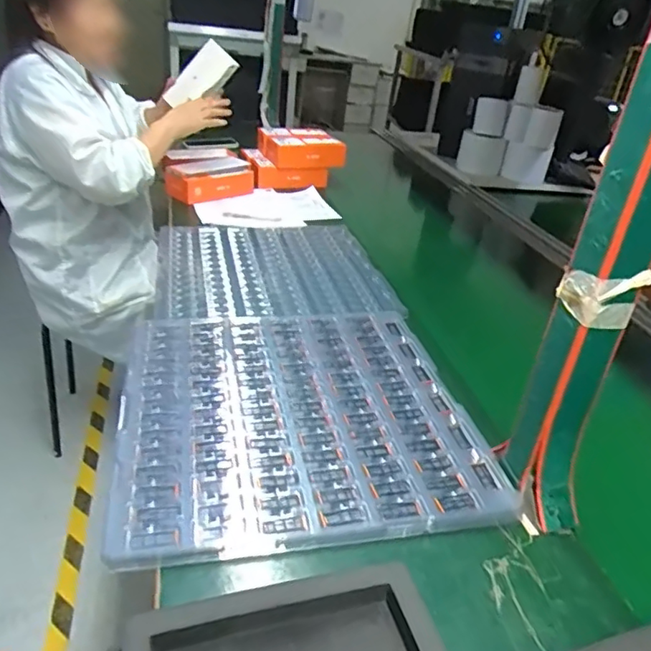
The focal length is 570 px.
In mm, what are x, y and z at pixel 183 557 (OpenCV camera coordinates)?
(-121, 198, 482)

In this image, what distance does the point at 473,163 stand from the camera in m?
1.83

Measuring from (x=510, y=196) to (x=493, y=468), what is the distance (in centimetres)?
143.3

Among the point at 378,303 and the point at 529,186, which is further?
the point at 529,186

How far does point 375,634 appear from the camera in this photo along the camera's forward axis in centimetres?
43.4

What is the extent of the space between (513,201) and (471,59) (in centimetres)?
50.7

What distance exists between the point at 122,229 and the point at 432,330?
134.8 centimetres

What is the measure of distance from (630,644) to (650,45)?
1.433 feet

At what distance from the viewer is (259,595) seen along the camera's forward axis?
16.81 inches

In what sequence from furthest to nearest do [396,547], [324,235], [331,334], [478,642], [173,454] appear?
[324,235] > [331,334] > [173,454] > [396,547] > [478,642]

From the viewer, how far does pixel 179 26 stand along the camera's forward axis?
253.1 cm

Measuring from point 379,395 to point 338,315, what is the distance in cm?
20.8

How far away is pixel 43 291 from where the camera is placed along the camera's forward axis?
4.615 ft

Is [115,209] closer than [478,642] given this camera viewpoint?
No

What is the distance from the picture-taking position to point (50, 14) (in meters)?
1.23

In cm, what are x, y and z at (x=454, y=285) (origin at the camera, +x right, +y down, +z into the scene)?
(49.9, -15.4, 218.4)

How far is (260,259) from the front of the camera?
1.09 metres

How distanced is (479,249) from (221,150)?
0.97 meters

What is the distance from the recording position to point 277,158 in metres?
1.49

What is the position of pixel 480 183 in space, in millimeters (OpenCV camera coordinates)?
(501, -457, 1828)

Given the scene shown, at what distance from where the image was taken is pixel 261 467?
0.57 metres

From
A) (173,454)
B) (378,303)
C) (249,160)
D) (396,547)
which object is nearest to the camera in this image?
(396,547)

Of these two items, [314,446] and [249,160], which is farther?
[249,160]
